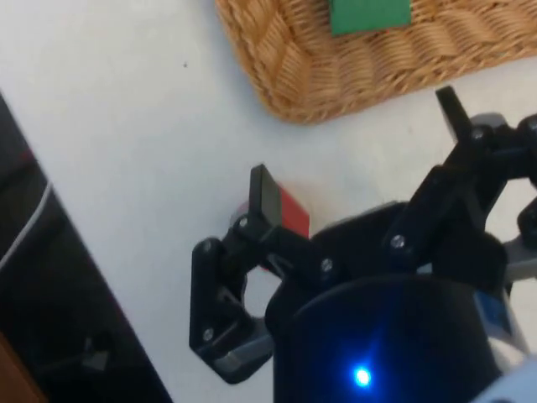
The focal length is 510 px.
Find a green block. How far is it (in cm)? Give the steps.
Position in the image: (351, 16)
Edges: (331, 17), (410, 17)
Apparent size = 410 - 331 = 79 px
Physical size ≈ 4.9 cm
Depth = focal length × physical size / apparent size = 510 × 4.9 / 79 = 31.6 cm
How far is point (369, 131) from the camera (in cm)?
42.2
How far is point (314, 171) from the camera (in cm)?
44.5
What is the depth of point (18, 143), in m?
1.336
